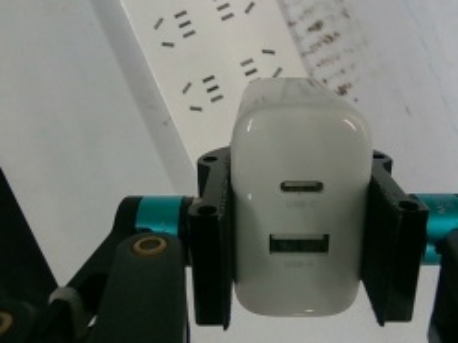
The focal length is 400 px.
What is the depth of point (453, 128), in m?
0.268
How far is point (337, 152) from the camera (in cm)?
8.9
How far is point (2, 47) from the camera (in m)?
0.272
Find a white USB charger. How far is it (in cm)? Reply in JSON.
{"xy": [300, 214], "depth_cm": 9.3}
